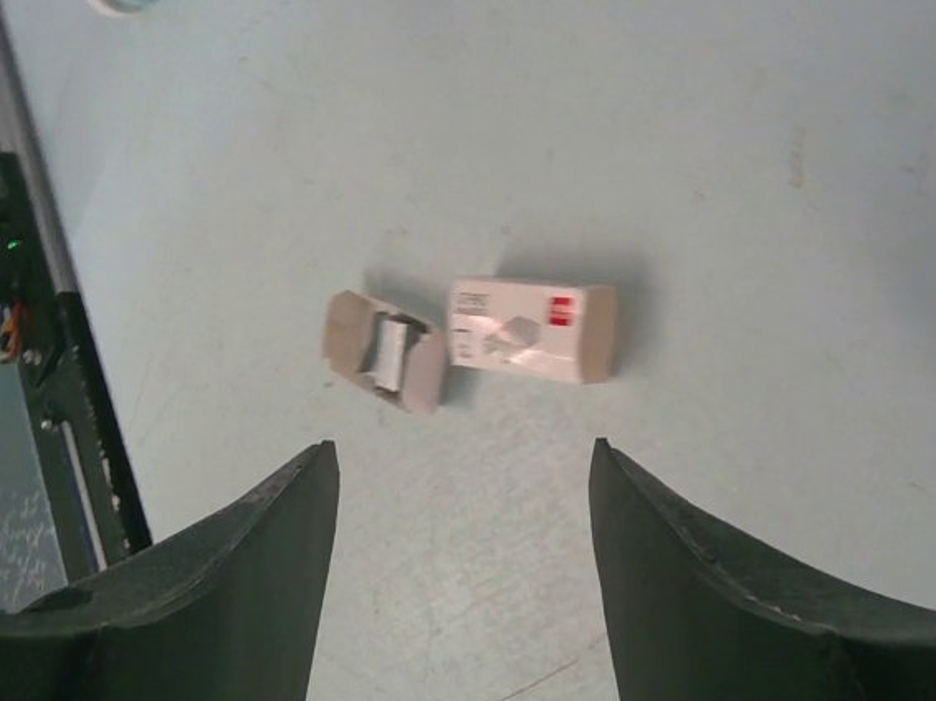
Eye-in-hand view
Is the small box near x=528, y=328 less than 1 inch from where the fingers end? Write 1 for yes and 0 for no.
0
